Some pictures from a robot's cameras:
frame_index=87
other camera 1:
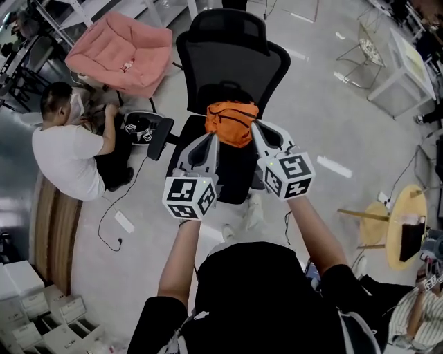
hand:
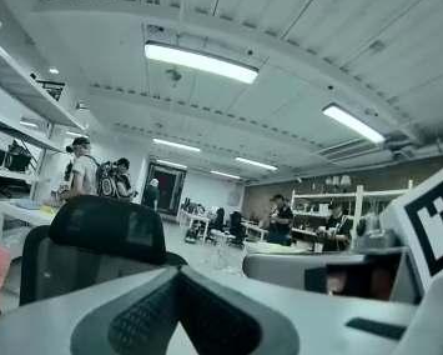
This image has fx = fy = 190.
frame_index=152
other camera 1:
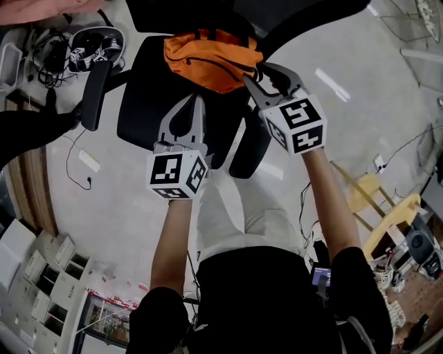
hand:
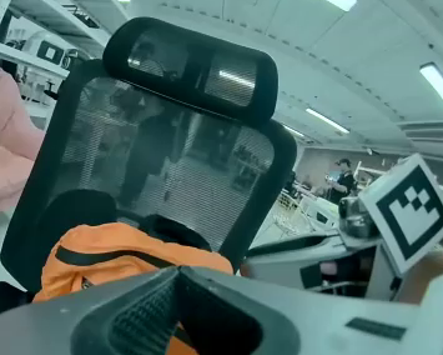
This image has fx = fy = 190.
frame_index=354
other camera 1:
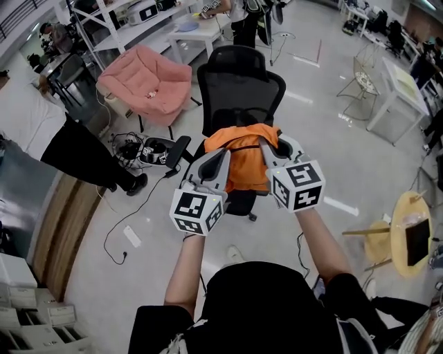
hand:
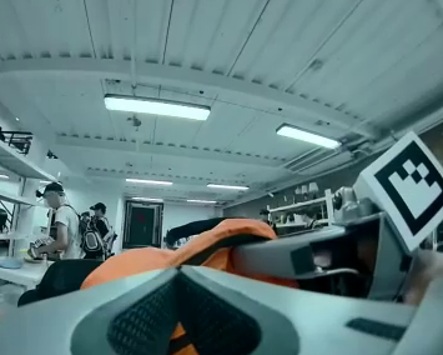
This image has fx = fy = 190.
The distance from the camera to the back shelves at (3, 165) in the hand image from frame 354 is 1.36 m.
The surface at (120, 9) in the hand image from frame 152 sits 1.29 m from the camera.
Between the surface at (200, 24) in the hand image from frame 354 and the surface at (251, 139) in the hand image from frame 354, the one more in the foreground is the surface at (200, 24) in the hand image from frame 354.
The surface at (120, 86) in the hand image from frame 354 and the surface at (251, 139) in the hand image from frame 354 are 2.35 m apart.
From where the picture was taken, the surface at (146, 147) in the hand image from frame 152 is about 0.35 m away.
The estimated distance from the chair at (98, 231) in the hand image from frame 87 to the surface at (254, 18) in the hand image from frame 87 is 2.08 m.
